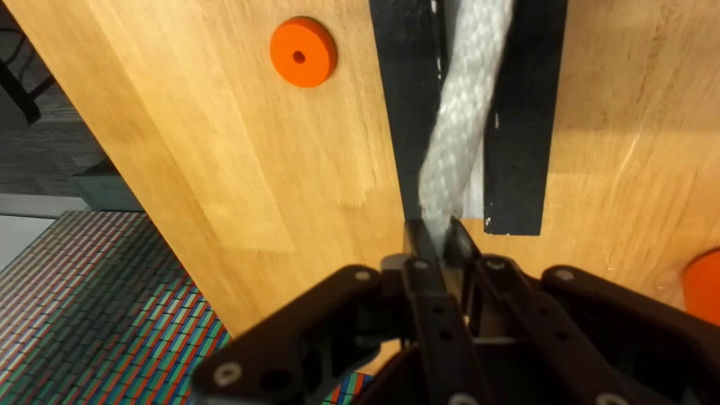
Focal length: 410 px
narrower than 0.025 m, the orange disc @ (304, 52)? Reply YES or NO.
NO
